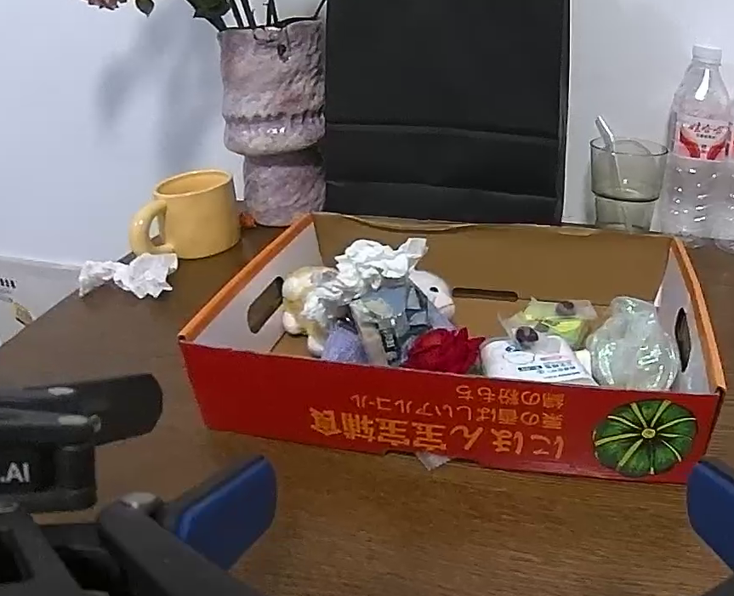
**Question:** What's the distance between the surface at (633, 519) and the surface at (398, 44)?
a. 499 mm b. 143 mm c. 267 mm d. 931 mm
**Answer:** a

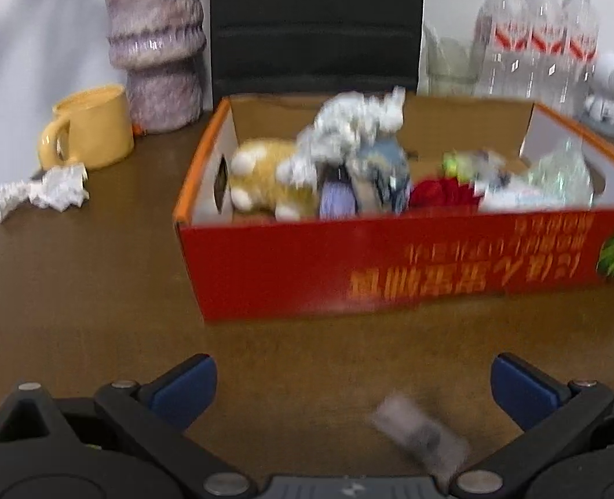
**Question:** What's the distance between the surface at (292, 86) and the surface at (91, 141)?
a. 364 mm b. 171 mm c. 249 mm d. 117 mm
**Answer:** c

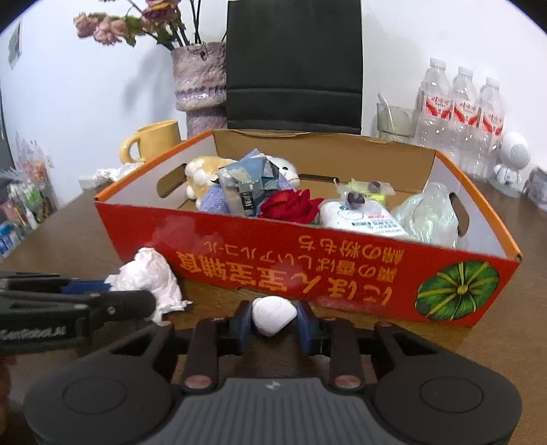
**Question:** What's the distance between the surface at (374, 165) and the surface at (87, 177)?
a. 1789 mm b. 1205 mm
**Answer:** b

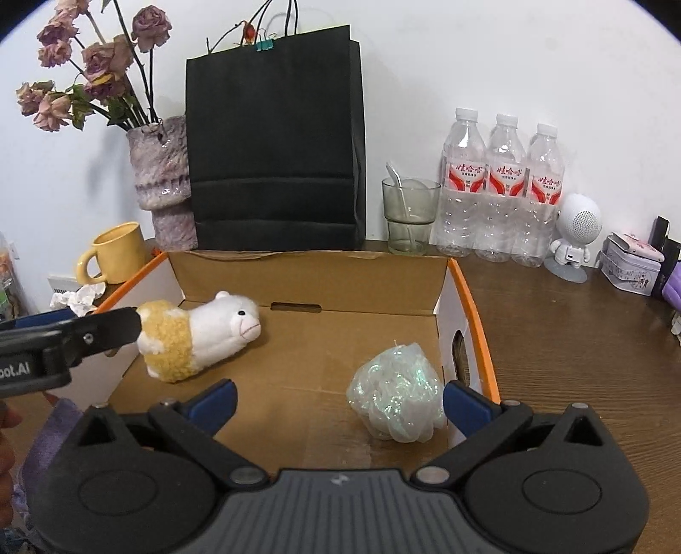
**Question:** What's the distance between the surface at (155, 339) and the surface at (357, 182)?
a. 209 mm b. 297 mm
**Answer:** b

